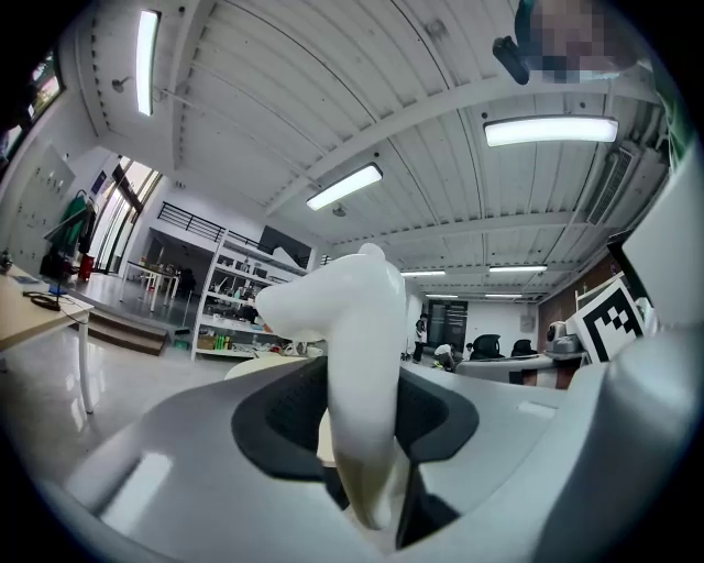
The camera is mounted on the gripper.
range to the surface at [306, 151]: 1.69 m
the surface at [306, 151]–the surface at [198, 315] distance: 2.61 m
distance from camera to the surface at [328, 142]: 1.54 m
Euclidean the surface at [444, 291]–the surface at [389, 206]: 4.07 m
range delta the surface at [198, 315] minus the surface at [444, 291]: -3.36 m
